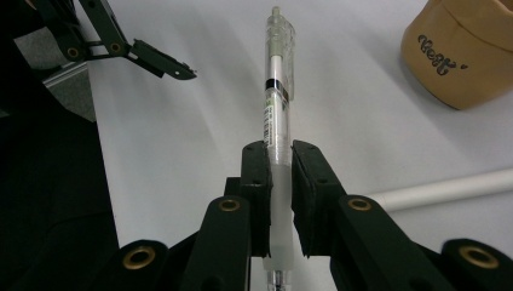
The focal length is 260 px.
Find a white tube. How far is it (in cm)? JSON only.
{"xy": [490, 183], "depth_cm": 15.7}
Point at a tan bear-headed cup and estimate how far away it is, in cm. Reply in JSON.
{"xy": [456, 45], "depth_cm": 15.5}
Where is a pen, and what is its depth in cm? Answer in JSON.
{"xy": [278, 263], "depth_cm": 8.3}
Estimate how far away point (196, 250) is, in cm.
5.4
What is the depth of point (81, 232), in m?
0.215
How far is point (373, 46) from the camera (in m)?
0.224
